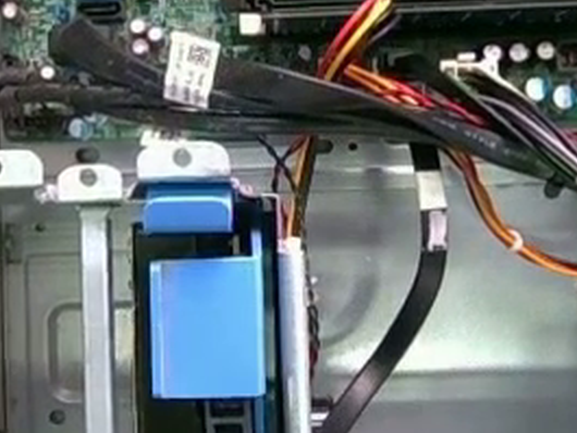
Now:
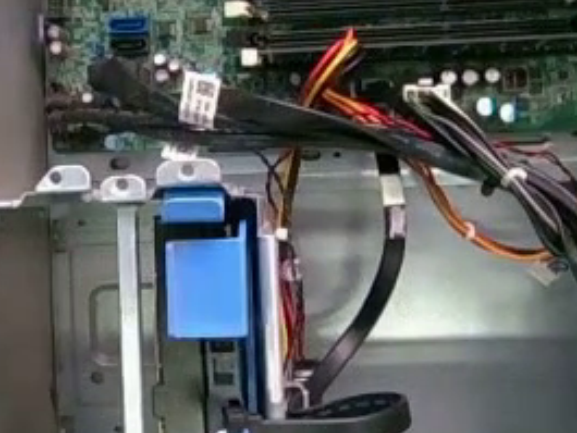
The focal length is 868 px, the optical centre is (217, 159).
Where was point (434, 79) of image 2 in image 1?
[476, 54]
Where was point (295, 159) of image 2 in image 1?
[309, 150]
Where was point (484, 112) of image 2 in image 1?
[535, 95]
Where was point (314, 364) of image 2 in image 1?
[328, 405]
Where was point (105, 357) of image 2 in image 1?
[67, 392]
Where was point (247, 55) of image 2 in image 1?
[246, 22]
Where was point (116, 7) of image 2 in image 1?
out of view
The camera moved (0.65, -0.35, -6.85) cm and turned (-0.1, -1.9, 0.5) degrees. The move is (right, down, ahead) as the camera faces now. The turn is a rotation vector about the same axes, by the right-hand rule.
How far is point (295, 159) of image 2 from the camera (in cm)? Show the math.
Same point in image 1: (309, 150)
Lens distortion: small
Without the rotation = (309, 150) rotated by (0.1, 1.9, -0.5) degrees = (338, 148)
Parallax in x = 338 − 295 = 43 px
Pixels from centre = 338 − 217 = 121 px
Depth = (focal length × move right − pixels from centre × move ahead) ÷ parallax = (868 × 0.65 − 121 × (-6.85)) ÷ 43 = (564.2 − (-828.85)) ÷ 43 = 1393.05 ÷ 43 = 32.4 cm
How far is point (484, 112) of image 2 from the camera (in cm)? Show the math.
Same point in image 1: (535, 95)
Lens distortion: small
Without the rotation = (535, 95) rotated by (0.1, 1.9, -0.5) degrees = (568, 90)
Parallax in x = 568 − 484 = 84 px
Pixels from centre = 568 − 217 = 351 px
Depth = (focal length × move right − pixels from centre × move ahead) ÷ parallax = (868 × 0.65 − 351 × (-6.85)) ÷ 84 = (564.2 − (-2404.35)) ÷ 84 = 2968.55 ÷ 84 = 35.3 cm
